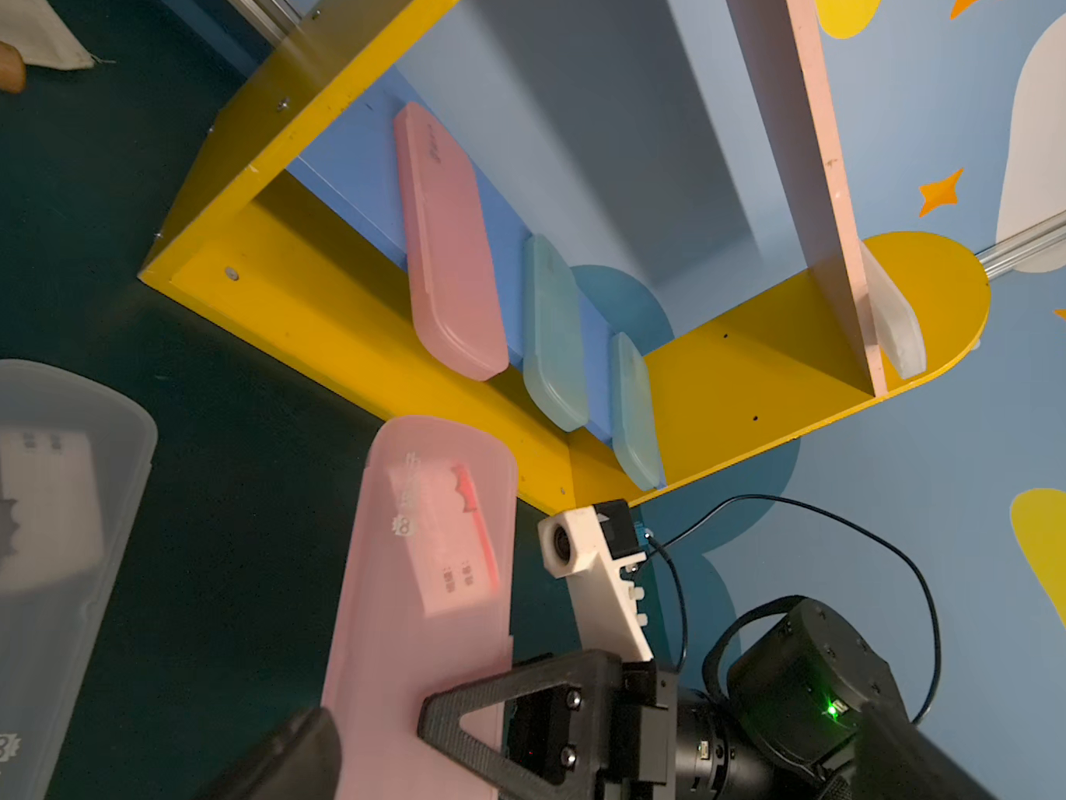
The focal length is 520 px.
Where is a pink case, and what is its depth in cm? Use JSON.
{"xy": [454, 289], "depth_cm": 34.1}
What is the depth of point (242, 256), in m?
0.388
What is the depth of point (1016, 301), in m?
0.812
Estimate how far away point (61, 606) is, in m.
0.232
